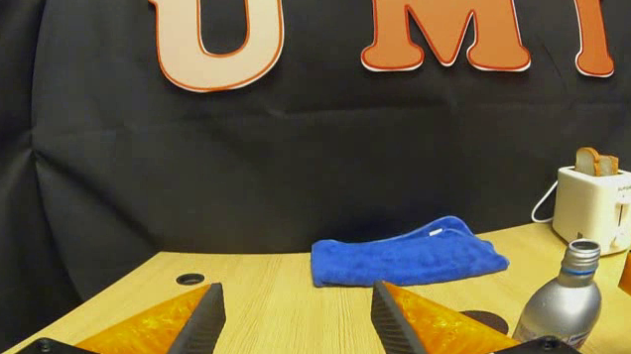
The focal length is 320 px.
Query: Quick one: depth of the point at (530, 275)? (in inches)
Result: 16.6 inches
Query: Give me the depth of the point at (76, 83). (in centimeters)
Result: 54.5 centimeters
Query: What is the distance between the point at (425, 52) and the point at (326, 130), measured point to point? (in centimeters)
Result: 26.4 centimeters
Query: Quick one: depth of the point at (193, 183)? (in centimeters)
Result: 63.8 centimeters
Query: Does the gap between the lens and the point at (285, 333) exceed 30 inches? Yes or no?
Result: no
